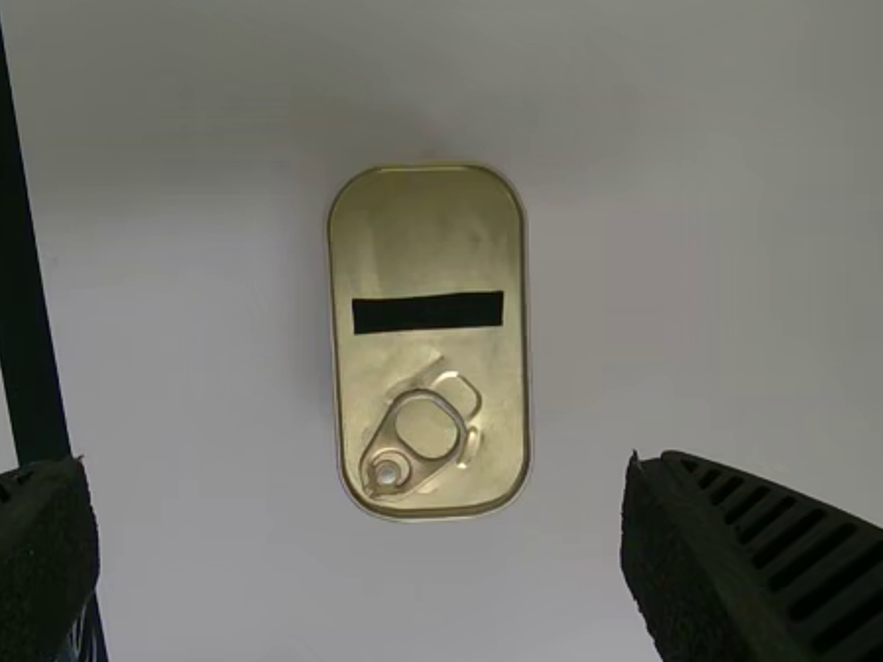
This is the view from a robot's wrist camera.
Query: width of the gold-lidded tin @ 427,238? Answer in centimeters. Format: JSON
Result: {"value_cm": 5.5}
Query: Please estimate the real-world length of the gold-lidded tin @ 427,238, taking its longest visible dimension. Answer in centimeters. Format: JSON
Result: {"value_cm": 10.0}
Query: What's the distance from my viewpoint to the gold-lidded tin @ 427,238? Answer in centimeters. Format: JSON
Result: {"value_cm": 21.7}
